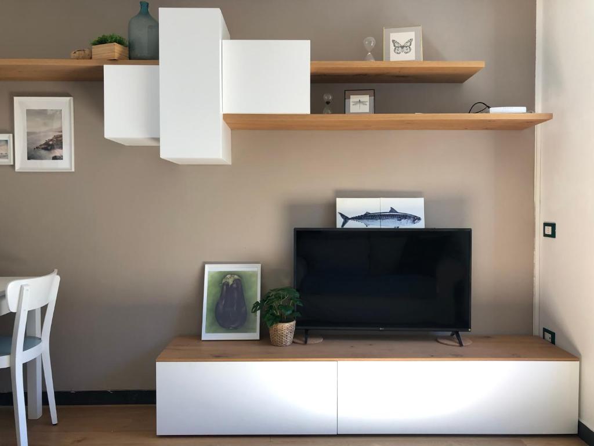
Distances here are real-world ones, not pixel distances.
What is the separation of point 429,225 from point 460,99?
76 centimetres

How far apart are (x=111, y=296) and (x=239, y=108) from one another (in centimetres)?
138

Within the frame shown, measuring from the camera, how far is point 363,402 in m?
2.44

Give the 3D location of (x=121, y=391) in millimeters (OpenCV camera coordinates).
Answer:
(-1054, 1009, 2875)

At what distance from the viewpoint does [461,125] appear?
8.82 ft

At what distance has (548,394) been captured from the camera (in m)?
2.43

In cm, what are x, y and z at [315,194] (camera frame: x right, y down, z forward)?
(11, -17, 284)

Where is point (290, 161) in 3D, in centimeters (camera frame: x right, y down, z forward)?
(-4, -37, 283)

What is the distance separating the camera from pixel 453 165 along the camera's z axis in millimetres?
2830

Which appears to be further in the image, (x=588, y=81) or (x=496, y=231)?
(x=496, y=231)

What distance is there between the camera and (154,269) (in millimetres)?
2857

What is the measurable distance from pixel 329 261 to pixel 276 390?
2.44 ft

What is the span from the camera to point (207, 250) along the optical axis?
2.86m

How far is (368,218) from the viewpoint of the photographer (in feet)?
9.16

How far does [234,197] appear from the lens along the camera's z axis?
2846mm

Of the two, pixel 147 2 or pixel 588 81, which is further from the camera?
pixel 147 2

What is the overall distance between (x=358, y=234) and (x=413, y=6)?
1.38 metres

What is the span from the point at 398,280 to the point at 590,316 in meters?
0.94

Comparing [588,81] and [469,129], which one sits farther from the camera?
[469,129]

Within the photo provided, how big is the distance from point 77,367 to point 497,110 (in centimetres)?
280

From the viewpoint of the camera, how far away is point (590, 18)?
228cm
